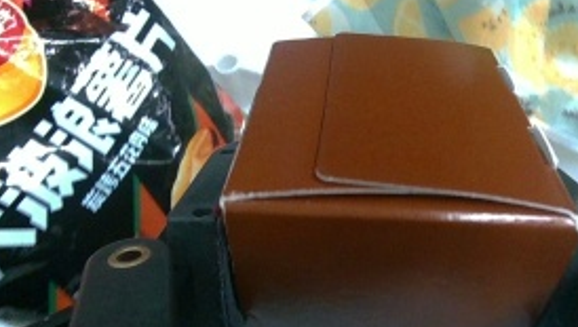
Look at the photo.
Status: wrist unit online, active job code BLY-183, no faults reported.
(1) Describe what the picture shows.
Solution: A close-up shows a glossy brown box with a closed flap lid between dark gripper parts, with a black snack packet bearing white Chinese characters on the left and a pale, patterned item behind it.
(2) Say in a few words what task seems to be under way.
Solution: Gripping or moving a small box.
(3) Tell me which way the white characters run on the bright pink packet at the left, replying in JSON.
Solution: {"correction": "The packet at the left with white characters is mostly black, not bright pink.", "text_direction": "diagonal, rising from lower left to upper right"}
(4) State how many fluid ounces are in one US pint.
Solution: One US pint contains 16 US fluid ounces.
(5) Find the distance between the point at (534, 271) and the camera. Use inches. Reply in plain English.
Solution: The point at (534, 271) lies at roughly 3 inches from the camera.
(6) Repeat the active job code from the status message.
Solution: The active job code is BLY-183.
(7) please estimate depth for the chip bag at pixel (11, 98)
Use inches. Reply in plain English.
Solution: From the viewpoint of this photo, the chip bag at pixel (11, 98) is 6 inches away.
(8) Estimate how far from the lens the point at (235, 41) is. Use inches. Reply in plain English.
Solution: In camera coordinates, the point at (235, 41) has a depth of 14 inches.
